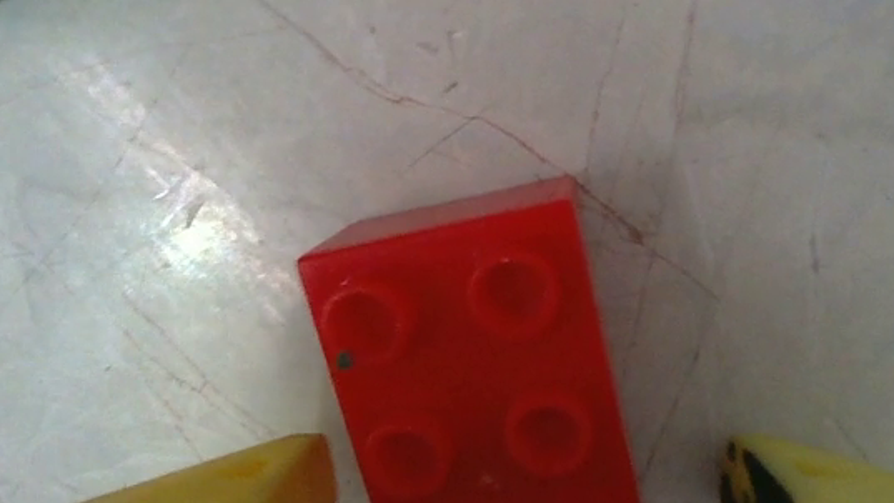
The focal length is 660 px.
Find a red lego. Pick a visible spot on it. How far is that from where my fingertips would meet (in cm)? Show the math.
Where the fingertips would meet: at (528, 468), depth ≈ 9.3 cm
Red lego: at (456, 320), depth ≈ 7.3 cm
Ahead = object depth - fingertip depth = 7.3 - 9.3 = -2.0 cm
Right of the fingertips ≈ -0.8 cm
Down from the fingertips ≈ -2.4 cm
Total distance = √(ahead² + right² + down²) = √((-2.0)² + (-0.8)² + (-2.4)²) = 3.2 cm
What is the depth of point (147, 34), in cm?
8.7
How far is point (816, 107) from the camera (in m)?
0.082
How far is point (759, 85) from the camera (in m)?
0.082
